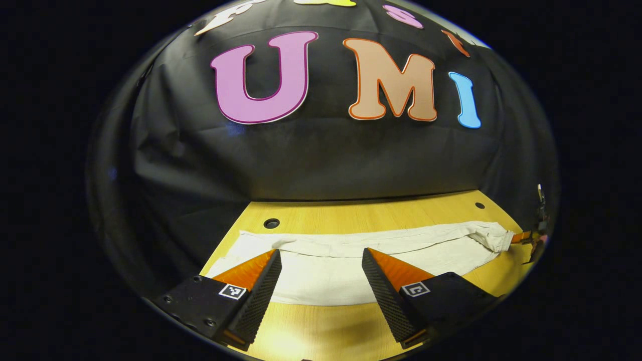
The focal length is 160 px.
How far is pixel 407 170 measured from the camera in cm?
47.9

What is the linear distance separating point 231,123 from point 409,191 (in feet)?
2.088

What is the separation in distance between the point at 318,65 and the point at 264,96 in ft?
0.533

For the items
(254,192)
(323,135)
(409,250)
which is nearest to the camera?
(409,250)

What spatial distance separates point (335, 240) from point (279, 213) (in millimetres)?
233

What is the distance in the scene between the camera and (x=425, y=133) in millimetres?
405

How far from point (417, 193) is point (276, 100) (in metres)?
0.589

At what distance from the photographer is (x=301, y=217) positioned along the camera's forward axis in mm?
503

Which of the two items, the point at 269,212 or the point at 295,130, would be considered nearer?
the point at 295,130

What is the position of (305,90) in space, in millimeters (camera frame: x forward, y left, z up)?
(322, 36, 256)

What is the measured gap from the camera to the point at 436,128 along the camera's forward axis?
0.393 meters

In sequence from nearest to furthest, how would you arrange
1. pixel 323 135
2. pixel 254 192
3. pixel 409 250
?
pixel 409 250
pixel 323 135
pixel 254 192

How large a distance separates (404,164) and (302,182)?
33.5cm

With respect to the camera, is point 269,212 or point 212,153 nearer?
point 212,153

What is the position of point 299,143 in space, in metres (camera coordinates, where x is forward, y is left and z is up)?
(0.419, 0.059, 0.128)

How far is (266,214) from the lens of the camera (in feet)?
1.712

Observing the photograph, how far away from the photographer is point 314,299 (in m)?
0.239

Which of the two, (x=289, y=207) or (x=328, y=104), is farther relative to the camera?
(x=289, y=207)

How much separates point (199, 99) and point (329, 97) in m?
0.384

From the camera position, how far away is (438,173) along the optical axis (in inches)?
19.05

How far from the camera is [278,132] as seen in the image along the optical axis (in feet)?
1.301

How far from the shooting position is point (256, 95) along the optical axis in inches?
12.82

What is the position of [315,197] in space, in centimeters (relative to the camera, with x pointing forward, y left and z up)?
(54.1, 1.9, -4.9)
